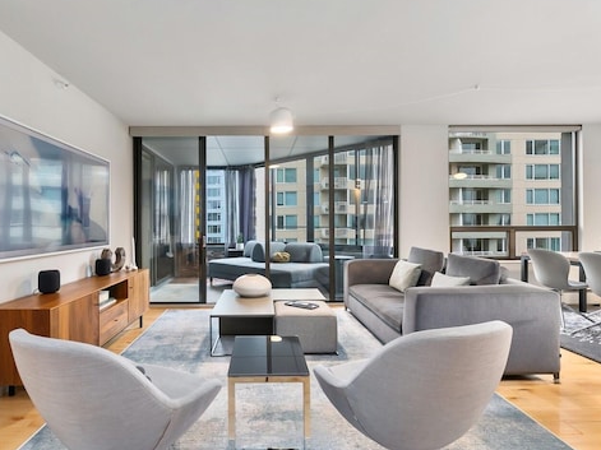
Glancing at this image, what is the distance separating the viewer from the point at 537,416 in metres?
2.45

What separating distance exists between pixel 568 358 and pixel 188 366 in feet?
10.2

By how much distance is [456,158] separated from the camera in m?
5.65

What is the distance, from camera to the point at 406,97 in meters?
4.26

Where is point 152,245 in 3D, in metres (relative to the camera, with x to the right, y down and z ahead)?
(-2.08, 0.29, 5.38)

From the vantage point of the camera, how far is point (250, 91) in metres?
3.88

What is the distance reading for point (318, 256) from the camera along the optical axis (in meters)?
5.62

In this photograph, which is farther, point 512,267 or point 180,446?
point 512,267

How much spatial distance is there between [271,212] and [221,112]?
1548mm

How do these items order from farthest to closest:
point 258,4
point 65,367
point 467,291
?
1. point 467,291
2. point 258,4
3. point 65,367

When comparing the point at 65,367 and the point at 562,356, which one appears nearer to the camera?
the point at 65,367

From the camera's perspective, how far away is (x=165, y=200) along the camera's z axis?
542 centimetres

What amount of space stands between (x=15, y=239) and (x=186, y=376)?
174 centimetres

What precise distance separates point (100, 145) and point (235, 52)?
2098 mm

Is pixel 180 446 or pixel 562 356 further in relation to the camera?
pixel 562 356

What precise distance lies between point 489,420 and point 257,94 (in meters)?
3.30

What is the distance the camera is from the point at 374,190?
5638 mm

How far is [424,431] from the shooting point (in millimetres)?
1543

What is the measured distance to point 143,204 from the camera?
531 centimetres

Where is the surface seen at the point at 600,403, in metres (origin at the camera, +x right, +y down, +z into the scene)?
(1.87, 1.12, 2.65)

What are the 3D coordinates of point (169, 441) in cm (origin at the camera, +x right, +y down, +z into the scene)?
(-51, 84, 148)

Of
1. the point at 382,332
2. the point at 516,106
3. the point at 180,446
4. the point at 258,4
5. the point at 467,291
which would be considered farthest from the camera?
the point at 516,106

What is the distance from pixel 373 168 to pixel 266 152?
150cm
